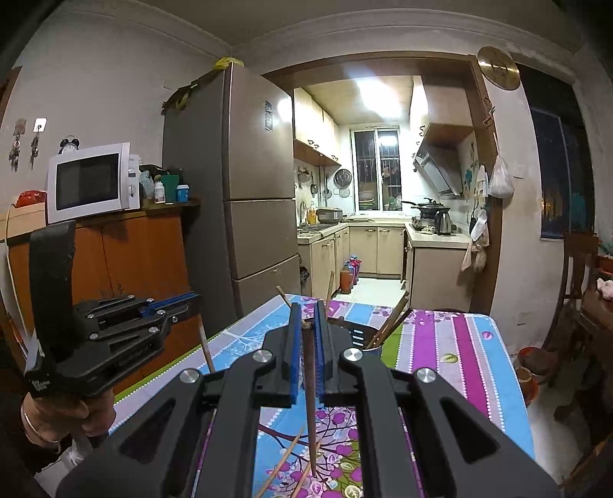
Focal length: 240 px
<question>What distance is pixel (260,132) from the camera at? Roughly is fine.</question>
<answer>1.06 m</answer>
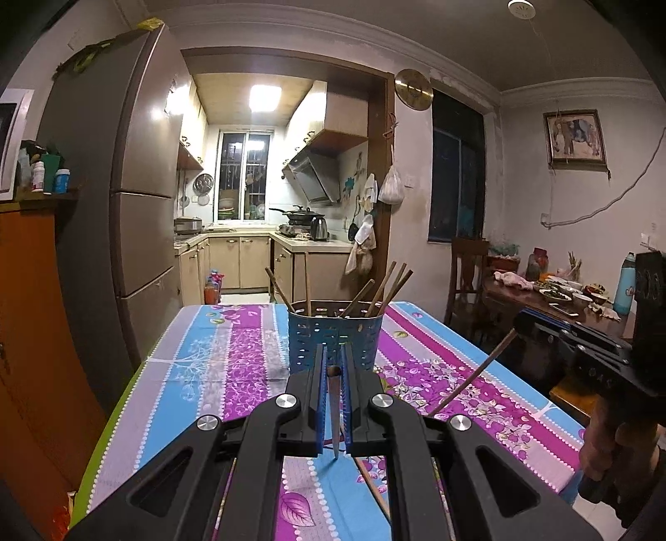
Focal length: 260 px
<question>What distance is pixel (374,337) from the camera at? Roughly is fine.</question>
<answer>0.40 m</answer>
